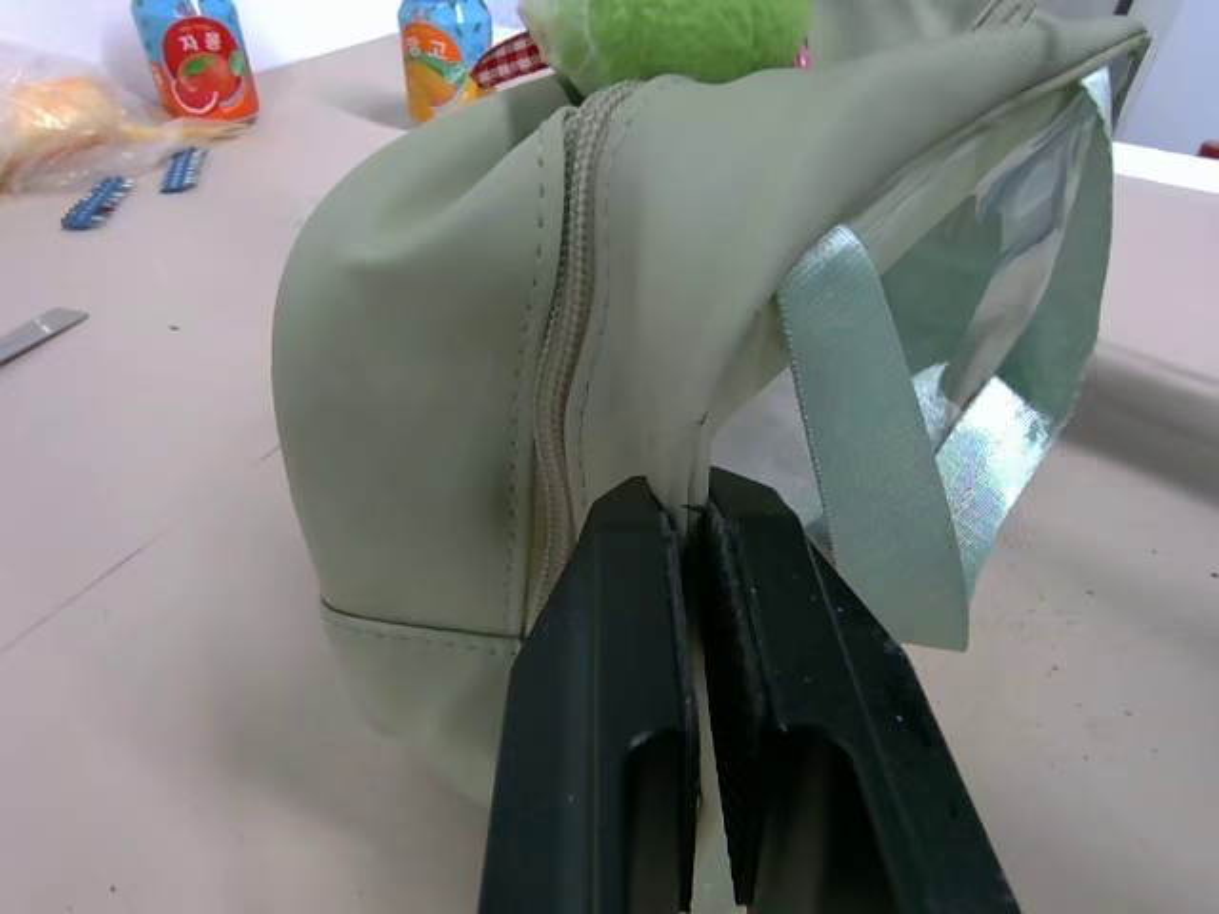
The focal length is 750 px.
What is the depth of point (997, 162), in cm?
12.2
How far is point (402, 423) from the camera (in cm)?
11.8
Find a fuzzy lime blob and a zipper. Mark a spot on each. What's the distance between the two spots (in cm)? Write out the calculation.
Fuzzy lime blob: pixel (602, 42), depth ≈ 11.3 cm
Zipper: pixel (585, 128), depth ≈ 10.3 cm
Gap across the image ≈ 1.8 cm
Depth gap = 11.3 - 10.3 = 1.0 cm
Total distance = √(gap across the image² + depth gap²) = √(1.8² + 1.0²) = 2.1 cm
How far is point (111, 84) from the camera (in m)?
0.460
